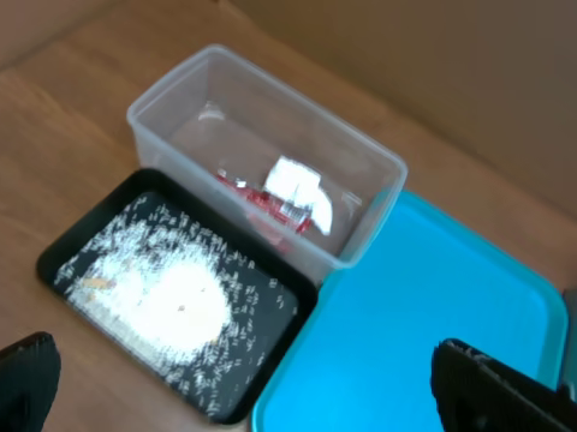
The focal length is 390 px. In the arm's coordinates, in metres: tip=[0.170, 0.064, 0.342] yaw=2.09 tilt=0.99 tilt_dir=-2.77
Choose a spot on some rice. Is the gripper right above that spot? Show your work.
Rice: at (168, 294)
Spot straight below the gripper: (168, 417)
Error right in the image ≈ -0.013 m
Error up in the image ≈ 0.130 m
Image right, in the arm's axes = (cos(yaw), sin(yaw)) = (cos(2.09), sin(2.09)) = (-0.496, 0.868)
Image up, in the arm's axes = (-sin(yaw), cos(yaw)) = (-0.868, -0.496)
Move = error right × image right + error up × image up = -0.013 × (-0.496, 0.868) + 0.130 × (-0.868, -0.496) = (-0.106, -0.076) m
Target = tip + move = (0.170, 0.064) + (-0.106, -0.076) = (0.064, -0.012) m
Distance to move = √((-0.106)² + (-0.076)²) = 0.130 m
Lined up (within 0.02 m)? 0.130 ≥ 0.02, so no
